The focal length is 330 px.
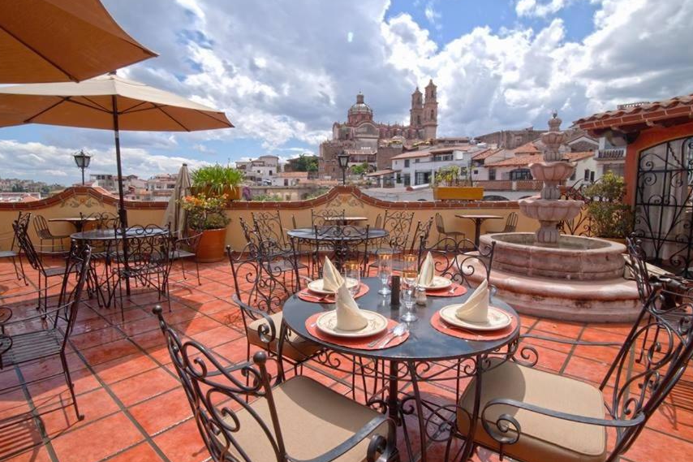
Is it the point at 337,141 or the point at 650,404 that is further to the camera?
the point at 337,141

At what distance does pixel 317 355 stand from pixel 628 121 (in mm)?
5784

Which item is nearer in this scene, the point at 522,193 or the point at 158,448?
the point at 158,448

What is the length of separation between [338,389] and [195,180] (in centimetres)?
496

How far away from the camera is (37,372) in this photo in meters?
2.35

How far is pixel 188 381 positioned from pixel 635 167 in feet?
23.1

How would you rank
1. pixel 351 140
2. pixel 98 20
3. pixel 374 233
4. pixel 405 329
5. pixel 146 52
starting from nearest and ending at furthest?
pixel 405 329 < pixel 98 20 < pixel 146 52 < pixel 374 233 < pixel 351 140

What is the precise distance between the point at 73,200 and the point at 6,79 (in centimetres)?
426

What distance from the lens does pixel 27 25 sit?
1.79 meters

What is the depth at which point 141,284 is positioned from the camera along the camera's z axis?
4.19 metres

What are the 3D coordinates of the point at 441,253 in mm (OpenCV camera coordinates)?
(1712, 403, 6103)

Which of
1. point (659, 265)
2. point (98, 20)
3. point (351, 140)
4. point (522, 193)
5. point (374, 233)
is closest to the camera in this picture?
point (98, 20)

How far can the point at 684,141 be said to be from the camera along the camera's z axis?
500cm

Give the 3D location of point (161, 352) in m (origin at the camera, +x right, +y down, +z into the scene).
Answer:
(-1.46, 0.95, 2.61)

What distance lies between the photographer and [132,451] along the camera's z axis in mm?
1659

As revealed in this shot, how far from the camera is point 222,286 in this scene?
4.32 m

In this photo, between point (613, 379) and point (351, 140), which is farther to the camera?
point (351, 140)

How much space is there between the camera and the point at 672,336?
1447mm

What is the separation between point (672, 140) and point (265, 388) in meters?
6.74

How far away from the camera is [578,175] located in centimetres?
2462

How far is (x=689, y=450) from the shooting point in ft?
5.72

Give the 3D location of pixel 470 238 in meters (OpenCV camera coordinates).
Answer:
(2.44, 0.14, 6.71)

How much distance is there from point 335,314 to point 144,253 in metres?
3.32
